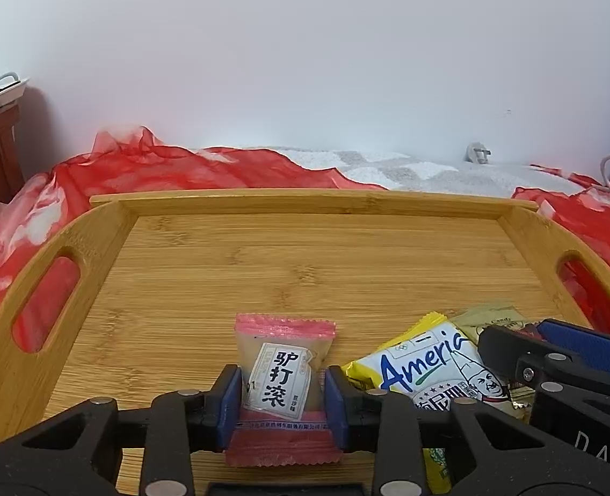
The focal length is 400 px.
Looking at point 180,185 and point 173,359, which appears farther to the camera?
point 180,185

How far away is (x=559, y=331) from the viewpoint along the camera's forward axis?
164 millimetres

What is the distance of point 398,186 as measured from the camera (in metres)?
0.401

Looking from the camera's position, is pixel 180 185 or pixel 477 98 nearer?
pixel 180 185

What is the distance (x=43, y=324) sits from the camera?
19.4cm

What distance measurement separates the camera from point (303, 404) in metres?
0.137

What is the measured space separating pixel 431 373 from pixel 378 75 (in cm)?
43.7

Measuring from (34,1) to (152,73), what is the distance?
0.740 feet

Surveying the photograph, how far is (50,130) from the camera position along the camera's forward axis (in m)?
0.494

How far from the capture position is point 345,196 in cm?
30.8

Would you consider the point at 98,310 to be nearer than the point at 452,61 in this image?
Yes

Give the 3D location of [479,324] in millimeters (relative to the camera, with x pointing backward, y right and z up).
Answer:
(-206, 98, -41)

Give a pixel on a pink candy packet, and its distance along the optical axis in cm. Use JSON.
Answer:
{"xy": [282, 385], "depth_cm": 14.0}

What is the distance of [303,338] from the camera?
16.2 centimetres

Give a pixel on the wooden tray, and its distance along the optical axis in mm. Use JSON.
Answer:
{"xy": [316, 202], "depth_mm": 309}

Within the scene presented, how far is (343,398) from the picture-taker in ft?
0.344

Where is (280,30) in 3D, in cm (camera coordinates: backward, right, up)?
(-45.5, -2.8, 27.6)

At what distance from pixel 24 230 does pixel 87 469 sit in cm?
35.4

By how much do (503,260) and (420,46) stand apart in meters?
0.341
